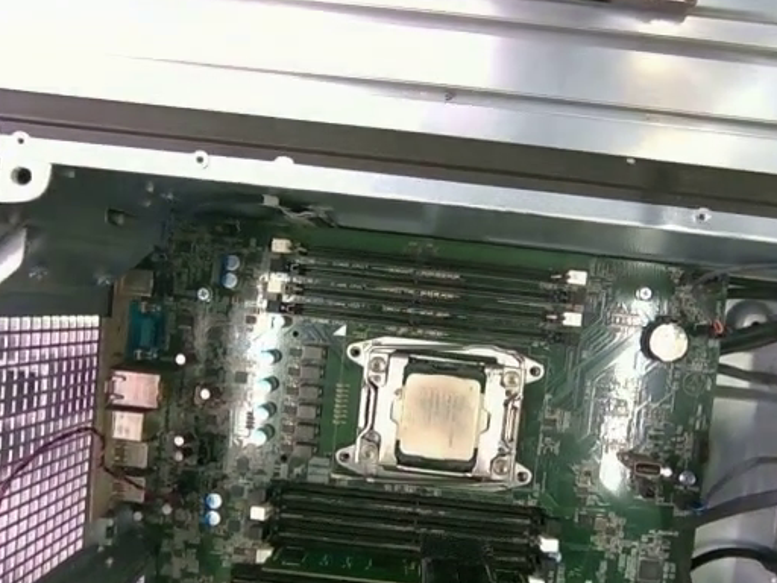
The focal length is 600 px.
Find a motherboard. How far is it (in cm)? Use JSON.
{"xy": [340, 398], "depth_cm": 32.2}
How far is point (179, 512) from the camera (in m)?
0.325
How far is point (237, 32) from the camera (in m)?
0.163
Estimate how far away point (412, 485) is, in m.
0.323
